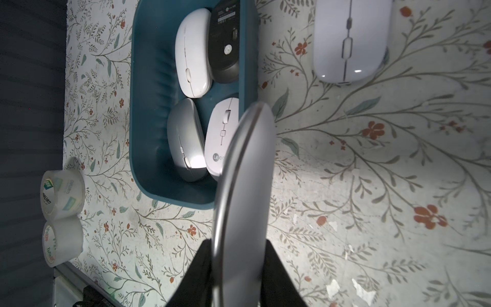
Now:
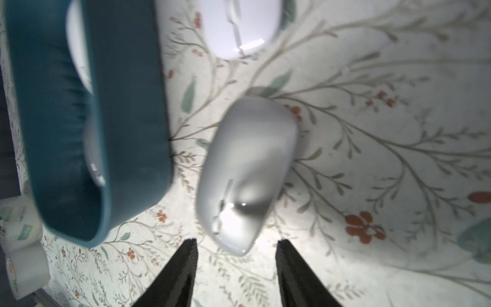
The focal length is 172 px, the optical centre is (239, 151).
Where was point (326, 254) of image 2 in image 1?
[395, 236]
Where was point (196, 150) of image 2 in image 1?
[280, 147]
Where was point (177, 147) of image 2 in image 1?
hidden
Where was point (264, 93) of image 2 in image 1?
[353, 110]
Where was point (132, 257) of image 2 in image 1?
[192, 233]
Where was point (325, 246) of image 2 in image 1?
[395, 230]
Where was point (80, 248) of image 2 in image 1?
[129, 223]
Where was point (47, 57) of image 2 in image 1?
[155, 56]
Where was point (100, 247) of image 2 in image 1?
[154, 223]
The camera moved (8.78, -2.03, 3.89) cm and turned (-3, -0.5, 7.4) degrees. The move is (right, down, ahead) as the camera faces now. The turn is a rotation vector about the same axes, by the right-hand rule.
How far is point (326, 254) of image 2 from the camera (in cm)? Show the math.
Same point in image 1: (395, 236)
Lens distortion: small, but non-square pixels can throw off triangulation
Estimated depth ≈ 11.4 cm
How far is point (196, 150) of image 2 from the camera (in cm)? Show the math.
Same point in image 1: (280, 147)
Lens distortion: small
Without the rotation = (280, 147) rotated by (3, 0.5, -7.4) degrees = (280, 133)
Parallax in x = 280 - 196 = 84 px
Pixels from centre = 280 - 239 = 41 px
Depth = (focal length * move right - pixels from centre * move ahead) / parallax = (172 * 8.78 - 41 * 3.89) / 84 = (1510.16 - 159.49) / 84 = 1350.67 / 84 = 16.1 cm
